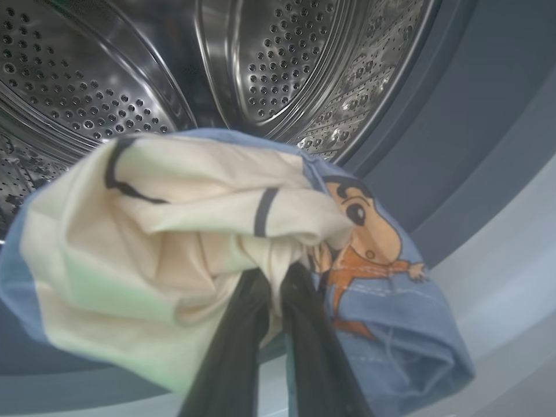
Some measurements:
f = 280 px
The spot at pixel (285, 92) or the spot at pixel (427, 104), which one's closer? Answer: The spot at pixel (427, 104)
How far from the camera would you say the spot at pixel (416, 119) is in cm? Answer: 12.8 centimeters
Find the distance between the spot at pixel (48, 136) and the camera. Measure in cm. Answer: 37.6 centimeters
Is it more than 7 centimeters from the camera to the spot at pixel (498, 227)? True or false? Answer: True
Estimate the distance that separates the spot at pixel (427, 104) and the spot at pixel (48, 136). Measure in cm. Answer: 44.8 centimeters
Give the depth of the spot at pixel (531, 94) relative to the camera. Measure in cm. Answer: 7.8 centimeters
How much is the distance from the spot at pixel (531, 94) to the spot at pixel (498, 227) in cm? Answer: 5.7 centimeters
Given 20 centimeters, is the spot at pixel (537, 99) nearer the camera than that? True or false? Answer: True
